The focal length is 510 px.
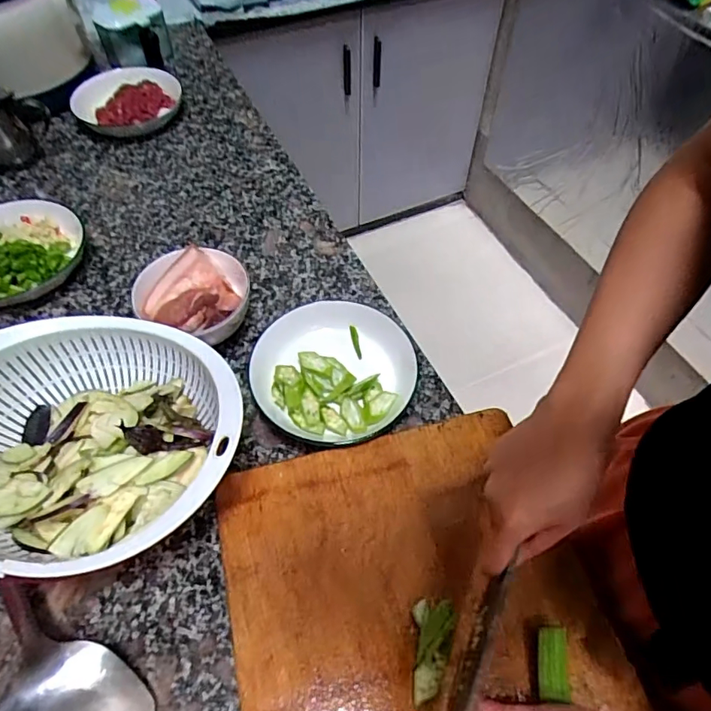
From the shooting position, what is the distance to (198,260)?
1.841 feet

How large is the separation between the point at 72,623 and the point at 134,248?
44.2 centimetres

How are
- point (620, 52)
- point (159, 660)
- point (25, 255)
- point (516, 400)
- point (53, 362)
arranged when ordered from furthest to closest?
1. point (516, 400)
2. point (620, 52)
3. point (25, 255)
4. point (53, 362)
5. point (159, 660)

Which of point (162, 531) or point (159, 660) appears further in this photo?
point (159, 660)

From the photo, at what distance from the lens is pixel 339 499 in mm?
467

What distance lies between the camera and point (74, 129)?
806mm

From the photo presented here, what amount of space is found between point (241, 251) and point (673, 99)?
1.06m

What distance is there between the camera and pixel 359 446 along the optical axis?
0.49 m

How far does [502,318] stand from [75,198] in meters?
1.13

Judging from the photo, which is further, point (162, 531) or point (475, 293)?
point (475, 293)

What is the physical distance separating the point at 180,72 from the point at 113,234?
42.2 cm

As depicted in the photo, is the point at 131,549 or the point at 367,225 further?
the point at 367,225

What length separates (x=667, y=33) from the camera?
100.6cm

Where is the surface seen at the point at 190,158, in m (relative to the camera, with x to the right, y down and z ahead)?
(-0.249, -0.298, 0.774)

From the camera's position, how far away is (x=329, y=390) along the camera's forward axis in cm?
53.4

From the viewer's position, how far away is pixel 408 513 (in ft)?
1.52

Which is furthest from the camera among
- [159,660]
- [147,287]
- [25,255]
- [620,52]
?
[620,52]

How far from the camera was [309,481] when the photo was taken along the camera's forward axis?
47.7 centimetres

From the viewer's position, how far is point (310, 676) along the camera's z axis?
0.39m

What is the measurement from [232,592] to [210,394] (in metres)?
0.17

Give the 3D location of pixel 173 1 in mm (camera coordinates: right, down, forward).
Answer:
(-400, -778, 1124)

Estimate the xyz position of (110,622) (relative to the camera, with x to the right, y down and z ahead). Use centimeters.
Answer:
(-20.5, 22.4, 42.9)

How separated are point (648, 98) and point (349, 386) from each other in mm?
1037
